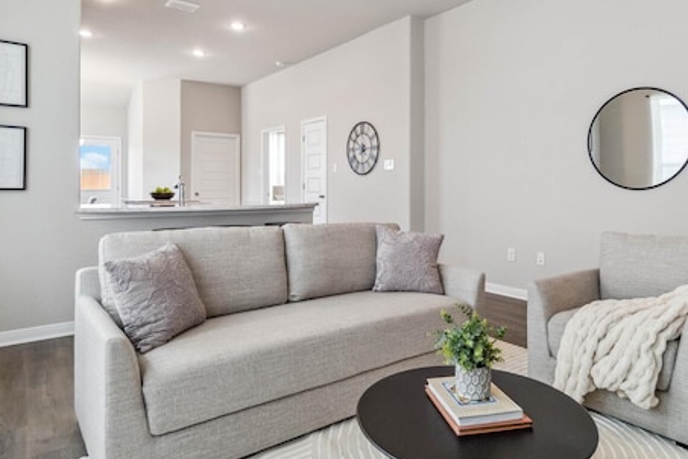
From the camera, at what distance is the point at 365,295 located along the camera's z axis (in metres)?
2.71

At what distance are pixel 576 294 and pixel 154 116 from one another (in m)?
7.73

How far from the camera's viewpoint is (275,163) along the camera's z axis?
8.21 metres

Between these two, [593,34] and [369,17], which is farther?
[369,17]

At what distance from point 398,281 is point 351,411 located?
0.85 metres

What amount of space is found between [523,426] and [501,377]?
0.34m

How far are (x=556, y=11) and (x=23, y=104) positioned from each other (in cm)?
420

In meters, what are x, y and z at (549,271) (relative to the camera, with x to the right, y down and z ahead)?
(1.83, 0.37, 4.15)

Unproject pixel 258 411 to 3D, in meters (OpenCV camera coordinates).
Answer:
(-0.32, 0.69, 1.89)

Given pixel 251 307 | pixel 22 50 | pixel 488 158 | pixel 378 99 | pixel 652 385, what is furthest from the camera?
pixel 378 99

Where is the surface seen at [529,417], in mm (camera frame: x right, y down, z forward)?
(555, 557, 1415)

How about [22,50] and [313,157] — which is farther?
[313,157]

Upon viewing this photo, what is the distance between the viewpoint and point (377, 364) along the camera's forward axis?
2217mm

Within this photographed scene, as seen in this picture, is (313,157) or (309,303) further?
(313,157)

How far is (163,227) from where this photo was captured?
396 centimetres

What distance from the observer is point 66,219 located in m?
3.53

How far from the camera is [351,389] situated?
7.01 ft

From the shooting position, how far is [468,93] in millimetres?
4740

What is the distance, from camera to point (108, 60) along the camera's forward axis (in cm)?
707

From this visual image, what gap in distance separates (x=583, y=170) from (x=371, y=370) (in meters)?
2.73

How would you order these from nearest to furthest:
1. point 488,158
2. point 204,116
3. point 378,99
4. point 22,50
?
point 22,50
point 488,158
point 378,99
point 204,116

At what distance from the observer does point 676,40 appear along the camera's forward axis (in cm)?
318

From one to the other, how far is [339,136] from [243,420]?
16.0ft
